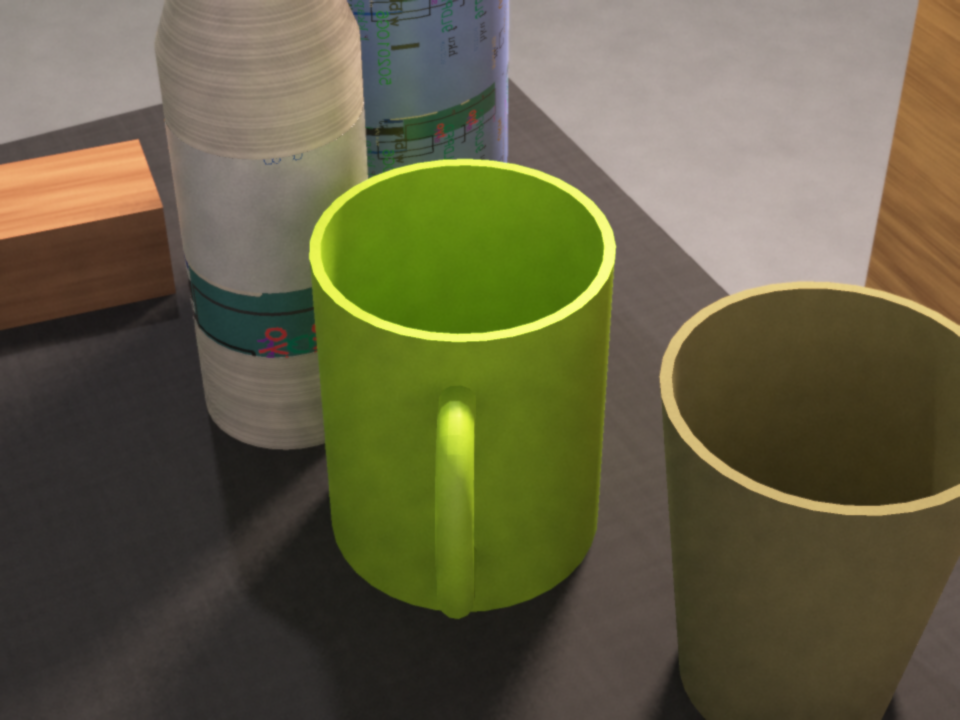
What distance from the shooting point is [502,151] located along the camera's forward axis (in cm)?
58.9

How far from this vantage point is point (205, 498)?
533 mm

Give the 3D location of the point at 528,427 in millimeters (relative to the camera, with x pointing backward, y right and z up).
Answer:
(-453, 13, -19)

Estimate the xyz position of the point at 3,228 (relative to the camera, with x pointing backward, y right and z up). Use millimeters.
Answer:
(-580, -168, 46)

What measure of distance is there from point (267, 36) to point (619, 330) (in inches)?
7.69

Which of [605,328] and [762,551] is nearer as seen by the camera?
[762,551]

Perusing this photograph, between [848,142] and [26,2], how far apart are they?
1079 millimetres

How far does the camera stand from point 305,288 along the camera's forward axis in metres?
0.509

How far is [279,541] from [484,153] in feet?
0.507

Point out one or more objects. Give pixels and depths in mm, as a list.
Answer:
- cup (817, 433): 466 mm

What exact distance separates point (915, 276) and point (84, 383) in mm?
583

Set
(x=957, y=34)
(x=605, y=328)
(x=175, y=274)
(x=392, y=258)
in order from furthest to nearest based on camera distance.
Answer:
(x=957, y=34) > (x=175, y=274) > (x=392, y=258) > (x=605, y=328)

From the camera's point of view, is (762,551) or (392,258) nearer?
(762,551)

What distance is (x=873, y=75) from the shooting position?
2.029m

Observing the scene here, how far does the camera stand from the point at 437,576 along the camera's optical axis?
1.435 feet

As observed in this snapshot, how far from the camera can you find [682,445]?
398 mm

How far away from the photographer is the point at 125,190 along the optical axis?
598 millimetres

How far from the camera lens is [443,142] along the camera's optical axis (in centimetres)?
55.6
